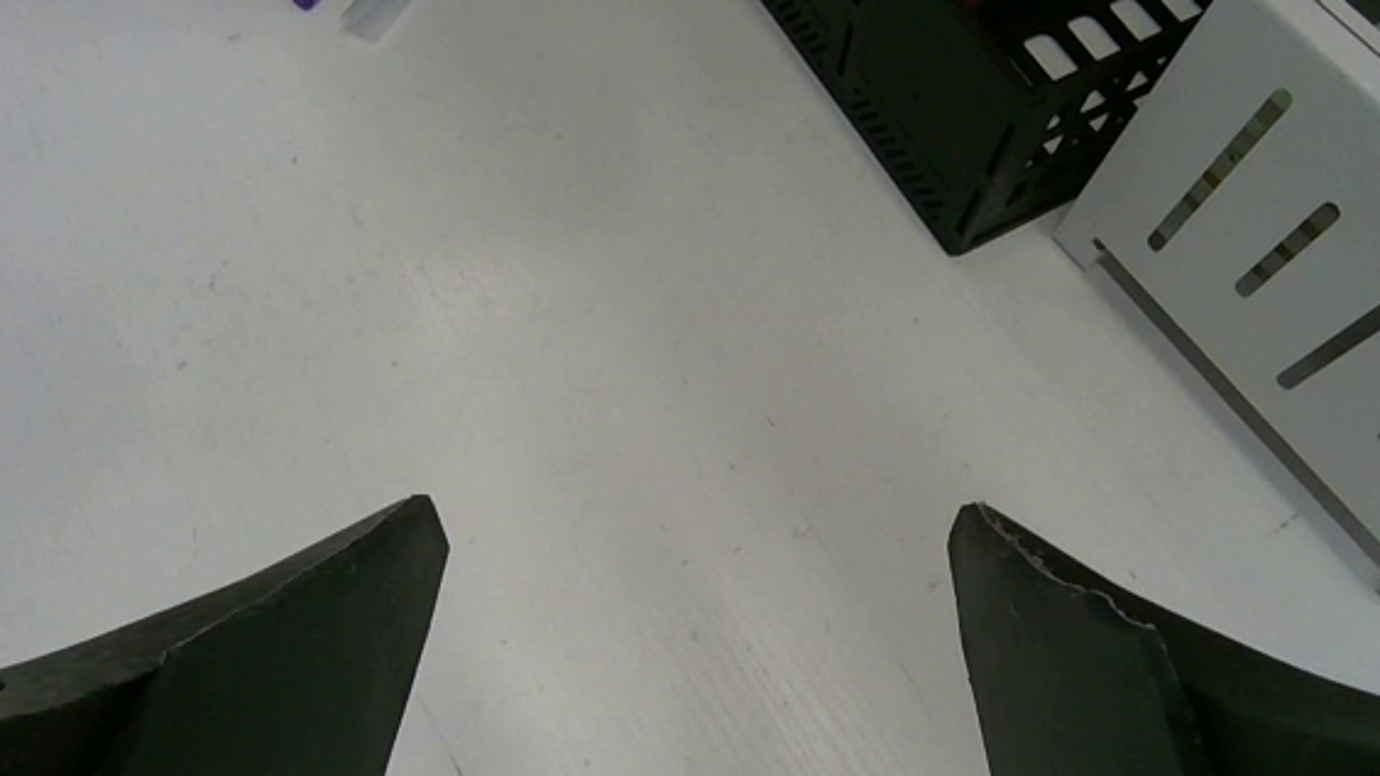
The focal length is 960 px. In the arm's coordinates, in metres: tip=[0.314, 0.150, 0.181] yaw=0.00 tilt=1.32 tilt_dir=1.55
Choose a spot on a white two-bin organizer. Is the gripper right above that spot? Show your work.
White two-bin organizer: at (1302, 204)
Going straight down, the gripper lands at: (668, 692)
Gap right in the image ≈ 0.173 m
Gap up in the image ≈ 0.123 m
Image right, in the arm's axes = (cos(yaw), sin(yaw)) = (cos(0.00), sin(0.00)) = (1.000, 0.000)
Image up, in the arm's axes = (-sin(yaw), cos(yaw)) = (0.000, 1.000)
Move = gap right * image right + gap up * image up = 0.173 * (1.000, 0.000) + 0.123 * (0.000, 1.000) = (0.173, 0.123) m
Target = tip + move = (0.314, 0.150) + (0.173, 0.123) = (0.487, 0.273) m
Distance to move = sqrt(0.173^2 + 0.123^2) = 0.212 m
Lined up (within 0.02 m)? 0.212 >= 0.02, so no
